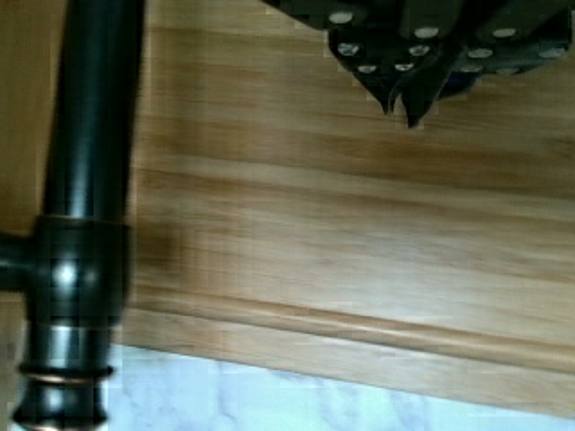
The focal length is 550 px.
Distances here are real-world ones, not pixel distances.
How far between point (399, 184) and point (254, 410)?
112mm

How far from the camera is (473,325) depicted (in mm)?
211

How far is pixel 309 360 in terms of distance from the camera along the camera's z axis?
0.22m

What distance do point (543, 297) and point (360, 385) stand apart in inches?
3.14

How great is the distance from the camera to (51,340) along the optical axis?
0.15 metres

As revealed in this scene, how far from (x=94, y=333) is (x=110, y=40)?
8.2 cm

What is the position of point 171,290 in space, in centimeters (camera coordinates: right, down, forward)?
(-4.8, 3.1, 22.9)

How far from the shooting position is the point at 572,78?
0.21 m

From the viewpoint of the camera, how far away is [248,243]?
0.23 metres

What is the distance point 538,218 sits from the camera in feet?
0.69

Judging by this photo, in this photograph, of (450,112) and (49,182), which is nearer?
(49,182)

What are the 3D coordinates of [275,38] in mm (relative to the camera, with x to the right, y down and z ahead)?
(-5, -73, 228)

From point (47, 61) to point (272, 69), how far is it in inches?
3.51

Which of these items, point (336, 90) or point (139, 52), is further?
point (336, 90)

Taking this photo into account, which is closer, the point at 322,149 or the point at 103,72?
the point at 103,72

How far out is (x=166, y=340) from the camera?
0.23m

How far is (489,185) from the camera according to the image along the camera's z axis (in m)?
0.21

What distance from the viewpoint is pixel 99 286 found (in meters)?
0.15

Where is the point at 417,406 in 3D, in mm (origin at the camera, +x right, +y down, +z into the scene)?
(52, 77, 224)

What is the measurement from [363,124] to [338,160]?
0.057ft

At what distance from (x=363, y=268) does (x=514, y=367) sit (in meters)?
0.07
